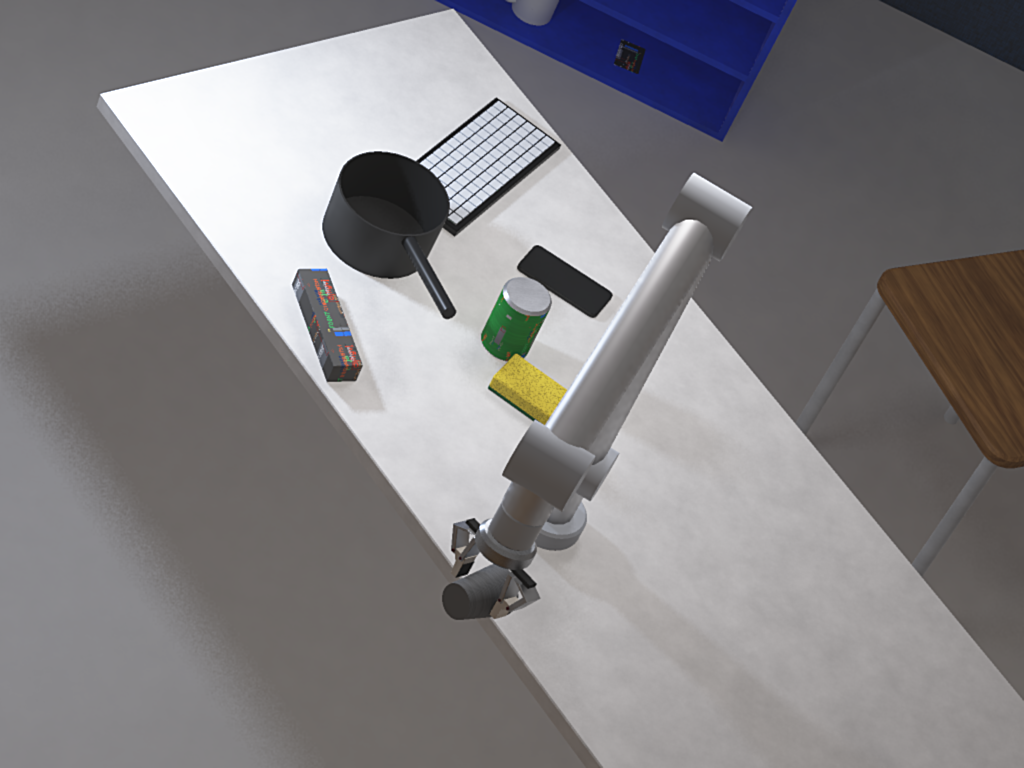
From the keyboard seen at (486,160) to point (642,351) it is 1.08 metres.
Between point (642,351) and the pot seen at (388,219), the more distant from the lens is the pot seen at (388,219).
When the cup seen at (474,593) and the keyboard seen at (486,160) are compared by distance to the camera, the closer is the cup.
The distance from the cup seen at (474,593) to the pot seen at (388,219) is 1.00 metres.
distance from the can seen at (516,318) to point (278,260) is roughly 0.36 metres
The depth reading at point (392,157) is 4.60 metres.
